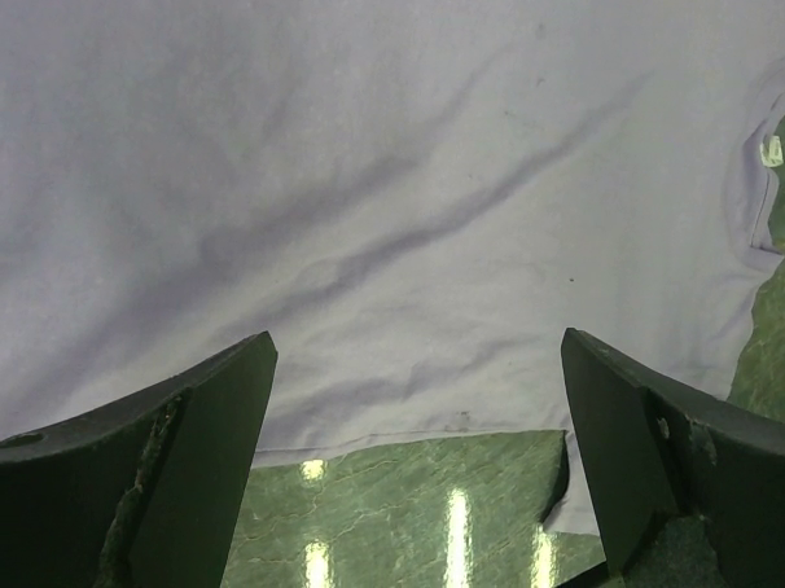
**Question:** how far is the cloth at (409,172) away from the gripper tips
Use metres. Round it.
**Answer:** 0.16 m.

